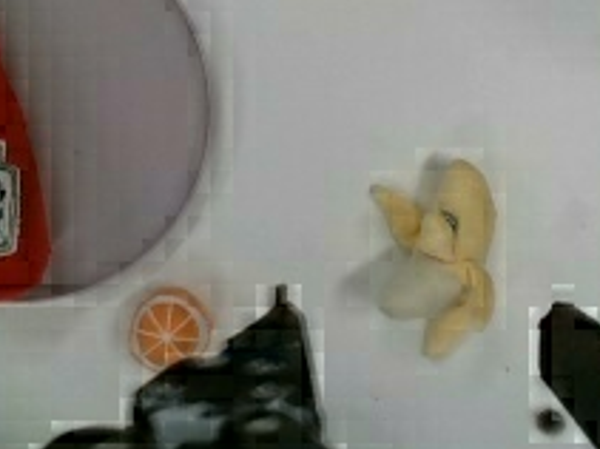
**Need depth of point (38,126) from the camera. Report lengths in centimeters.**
About 58 cm.

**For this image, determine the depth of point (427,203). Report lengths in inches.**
I'd say 23 in.

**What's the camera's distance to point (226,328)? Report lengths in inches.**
That's 23 in.

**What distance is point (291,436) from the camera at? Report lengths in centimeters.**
Close to 11 cm.

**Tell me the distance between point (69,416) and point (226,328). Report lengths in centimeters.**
12 cm

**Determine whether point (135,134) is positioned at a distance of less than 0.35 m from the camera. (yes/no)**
no

